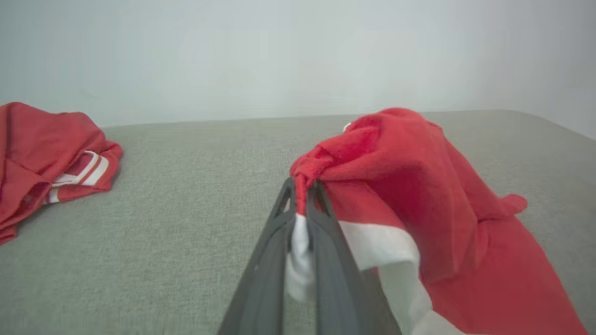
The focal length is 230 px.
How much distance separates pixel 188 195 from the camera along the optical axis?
0.752ft

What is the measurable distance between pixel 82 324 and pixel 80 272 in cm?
4.2

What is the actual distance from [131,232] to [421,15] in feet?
2.265

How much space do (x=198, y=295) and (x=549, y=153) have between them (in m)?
0.493

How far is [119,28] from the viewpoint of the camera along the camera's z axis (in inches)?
17.06

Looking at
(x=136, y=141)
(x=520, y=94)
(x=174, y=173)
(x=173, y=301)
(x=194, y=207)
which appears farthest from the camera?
(x=520, y=94)

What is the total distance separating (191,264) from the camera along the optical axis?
173 mm

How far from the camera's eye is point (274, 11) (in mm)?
465

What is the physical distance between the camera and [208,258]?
0.580 ft

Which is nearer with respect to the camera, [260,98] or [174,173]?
[174,173]

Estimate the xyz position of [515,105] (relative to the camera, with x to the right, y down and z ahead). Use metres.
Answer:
(0.698, -0.233, 0.695)

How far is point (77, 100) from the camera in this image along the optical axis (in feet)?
1.609

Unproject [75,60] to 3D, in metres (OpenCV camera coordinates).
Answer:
(-0.471, -0.250, 0.448)

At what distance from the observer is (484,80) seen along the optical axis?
63.2 centimetres

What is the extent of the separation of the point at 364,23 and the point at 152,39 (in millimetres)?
463

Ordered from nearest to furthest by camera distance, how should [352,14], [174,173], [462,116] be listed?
[174,173] → [462,116] → [352,14]

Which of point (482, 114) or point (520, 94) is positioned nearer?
point (482, 114)

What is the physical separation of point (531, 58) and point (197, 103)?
941 millimetres

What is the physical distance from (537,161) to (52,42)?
34.68 inches

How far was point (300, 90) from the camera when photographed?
1.858ft

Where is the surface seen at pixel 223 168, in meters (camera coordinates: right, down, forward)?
(-0.088, -0.011, 0.266)

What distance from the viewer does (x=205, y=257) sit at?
0.580 feet

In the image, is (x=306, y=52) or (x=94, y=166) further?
(x=306, y=52)
